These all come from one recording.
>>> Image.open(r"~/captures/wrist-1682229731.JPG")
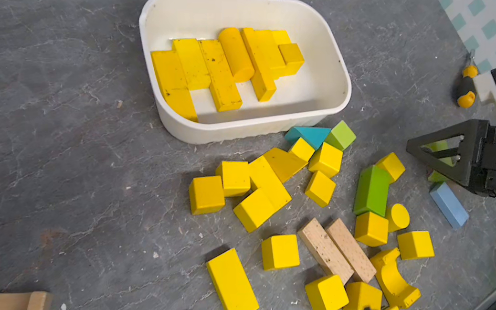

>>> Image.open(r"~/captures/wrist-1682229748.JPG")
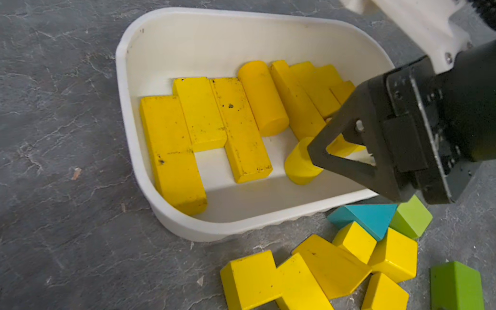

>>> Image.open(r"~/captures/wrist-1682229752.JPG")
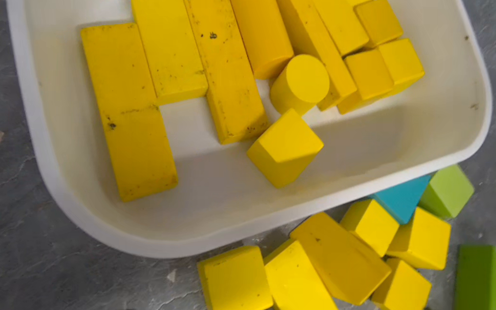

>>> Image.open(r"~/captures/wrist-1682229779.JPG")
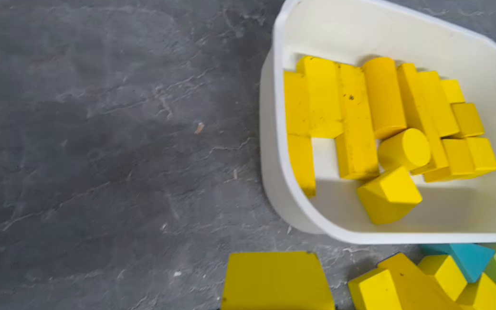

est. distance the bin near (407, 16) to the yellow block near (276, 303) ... 23.4 cm.
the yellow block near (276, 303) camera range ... 8.2 cm.
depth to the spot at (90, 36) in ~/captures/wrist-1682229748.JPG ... 28.7 cm.
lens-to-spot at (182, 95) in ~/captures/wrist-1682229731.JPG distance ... 37.0 cm.
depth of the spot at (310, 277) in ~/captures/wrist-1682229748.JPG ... 23.4 cm.
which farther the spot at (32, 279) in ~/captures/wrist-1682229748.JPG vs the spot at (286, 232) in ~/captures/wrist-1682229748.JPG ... The spot at (286, 232) in ~/captures/wrist-1682229748.JPG.
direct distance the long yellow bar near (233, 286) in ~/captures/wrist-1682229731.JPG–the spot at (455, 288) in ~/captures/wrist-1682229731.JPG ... 32.1 cm.
